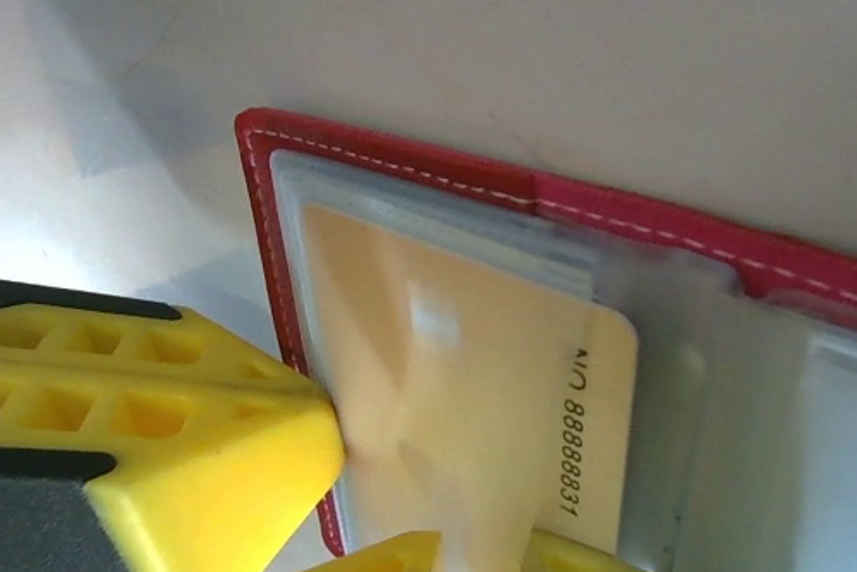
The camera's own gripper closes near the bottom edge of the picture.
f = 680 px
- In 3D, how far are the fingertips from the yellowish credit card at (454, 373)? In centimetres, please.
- 2.8 cm.
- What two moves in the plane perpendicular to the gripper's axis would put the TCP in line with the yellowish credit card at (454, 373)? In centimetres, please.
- 0.3 cm left and 2.7 cm up.
